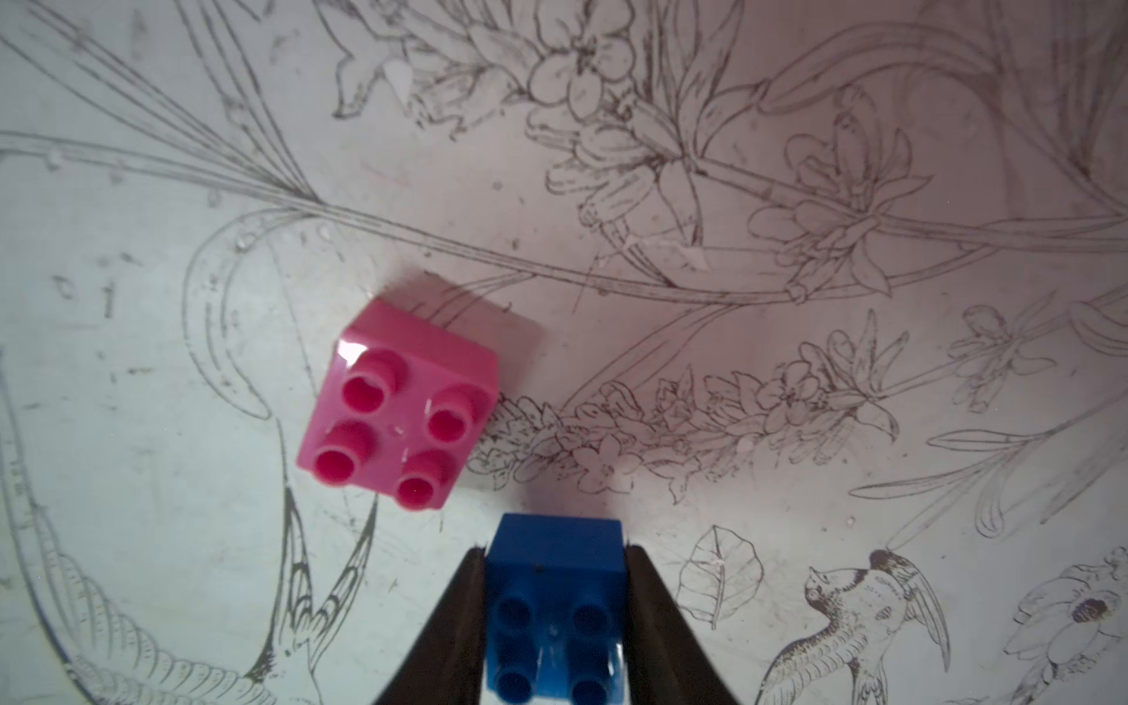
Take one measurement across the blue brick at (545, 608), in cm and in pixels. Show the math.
True size ≈ 2.8 cm
Edges: (487, 607), (625, 611)
Apparent size = √((625 − 487)² + (611 − 607)²) = 138 px
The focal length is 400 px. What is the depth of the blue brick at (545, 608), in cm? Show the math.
Distance from the camera = focal length × true size / apparent size = 400 × 2.8 / 138 = 8.1 cm
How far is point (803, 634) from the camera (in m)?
0.16
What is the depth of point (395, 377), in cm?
7.7
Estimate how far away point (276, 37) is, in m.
0.07
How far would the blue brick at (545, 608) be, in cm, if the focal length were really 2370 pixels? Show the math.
Distance from the camera = focal length × true size / apparent size = 2370 × 2.8 / 138 = 48.1 cm
